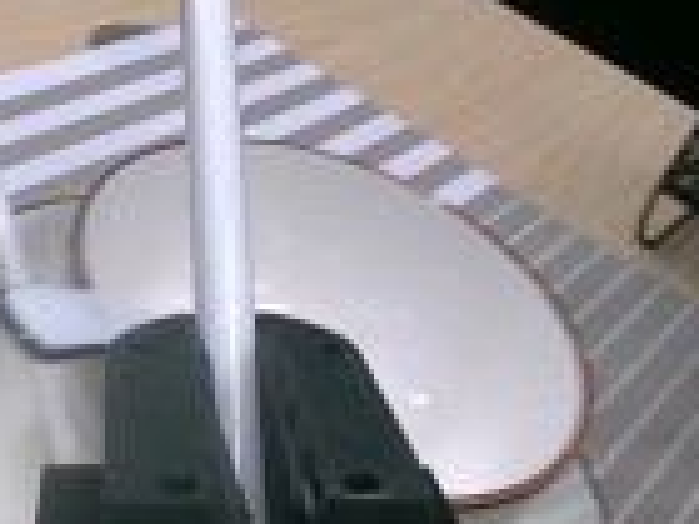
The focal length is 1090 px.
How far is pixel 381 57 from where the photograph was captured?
1.745ft

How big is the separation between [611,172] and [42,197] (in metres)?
0.27

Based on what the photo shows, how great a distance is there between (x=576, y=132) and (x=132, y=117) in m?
0.22

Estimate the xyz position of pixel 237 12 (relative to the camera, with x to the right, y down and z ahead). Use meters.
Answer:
(-0.054, -0.117, 0.518)

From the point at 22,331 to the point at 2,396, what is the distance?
4.14 inches

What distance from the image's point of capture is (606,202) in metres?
0.49

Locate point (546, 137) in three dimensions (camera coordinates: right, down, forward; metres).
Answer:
(0.085, -0.055, 0.523)

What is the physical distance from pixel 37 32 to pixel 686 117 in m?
0.33

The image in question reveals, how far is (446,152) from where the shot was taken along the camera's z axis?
0.47m

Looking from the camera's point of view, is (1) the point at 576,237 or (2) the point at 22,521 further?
(1) the point at 576,237

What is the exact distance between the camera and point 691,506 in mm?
347

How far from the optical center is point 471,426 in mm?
261

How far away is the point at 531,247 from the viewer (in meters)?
0.44

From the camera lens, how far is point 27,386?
274 millimetres

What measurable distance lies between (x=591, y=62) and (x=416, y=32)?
10.7 centimetres

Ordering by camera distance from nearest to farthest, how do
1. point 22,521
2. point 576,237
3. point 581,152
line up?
point 22,521 → point 576,237 → point 581,152

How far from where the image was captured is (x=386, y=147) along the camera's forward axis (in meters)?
0.46

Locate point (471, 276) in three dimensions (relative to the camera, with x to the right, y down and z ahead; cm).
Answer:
(2.8, 0.4, 27.5)

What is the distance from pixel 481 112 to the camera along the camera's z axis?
0.52 meters

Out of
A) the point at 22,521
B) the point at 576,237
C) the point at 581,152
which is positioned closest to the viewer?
the point at 22,521

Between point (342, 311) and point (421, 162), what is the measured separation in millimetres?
187

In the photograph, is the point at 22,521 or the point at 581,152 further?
the point at 581,152
